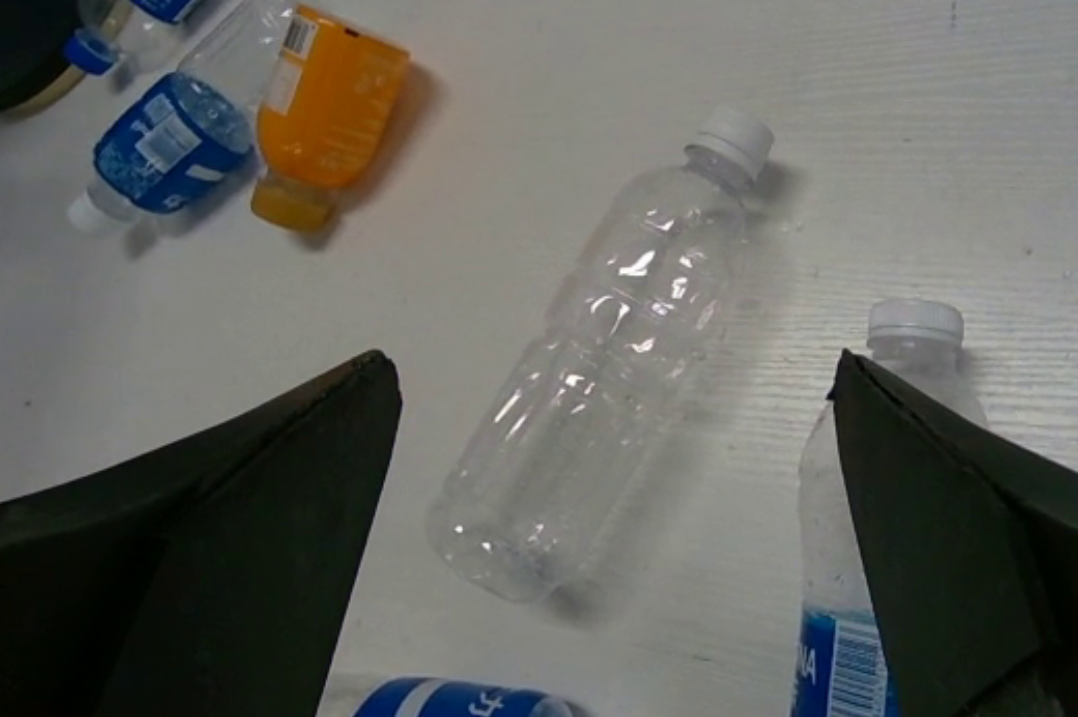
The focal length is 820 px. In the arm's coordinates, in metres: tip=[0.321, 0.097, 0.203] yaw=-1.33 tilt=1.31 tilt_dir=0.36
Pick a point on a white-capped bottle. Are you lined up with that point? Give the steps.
White-capped bottle: at (540, 477)
Spot straight below the gripper: (806, 482)
Offset right in the picture ≈ -0.105 m
Offset up in the picture ≈ 0.008 m
Picture right, in the arm's axes = (cos(yaw), sin(yaw)) = (cos(-1.33), sin(-1.33)) = (0.238, -0.971)
Picture up, in the arm's axes = (-sin(yaw), cos(yaw)) = (0.971, 0.238)
Move = offset right × picture right + offset up × picture up = -0.105 × (0.238, -0.971) + 0.008 × (0.971, 0.238) = (-0.017, 0.104) m
New position = tip + move = (0.321, 0.097) + (-0.017, 0.104) = (0.304, 0.201) m
Distance to move = √((-0.017)² + 0.104²) = 0.105 m
Lined up (within 0.02 m)? 0.105 ≥ 0.02, so no
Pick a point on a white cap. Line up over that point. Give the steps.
White cap: at (739, 135)
Spot straight below the gripper: (806, 482)
Offset right in the picture ≈ -0.019 m
Offset up in the picture ≈ 0.140 m
Picture right, in the arm's axes = (cos(yaw), sin(yaw)) = (cos(-1.33), sin(-1.33)) = (0.238, -0.971)
Picture up, in the arm's axes = (-sin(yaw), cos(yaw)) = (0.971, 0.238)
Move = offset right × picture right + offset up × picture up = -0.019 × (0.238, -0.971) + 0.140 × (0.971, 0.238) = (0.131, 0.052) m
New position = tip + move = (0.321, 0.097) + (0.131, 0.052) = (0.452, 0.149) m
Distance to move = √(0.131² + 0.052²) = 0.141 m
Lined up already (within 0.02 m)? 0.141 ≥ 0.02, so no
